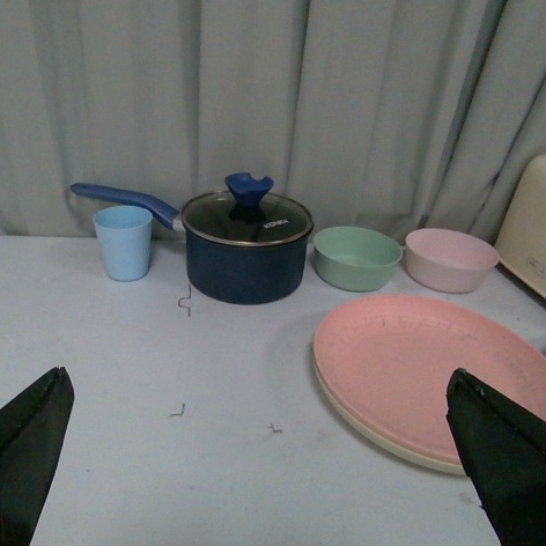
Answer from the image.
Distance from the fingertips to the pink plate near <389, 352>: 43.8 centimetres.
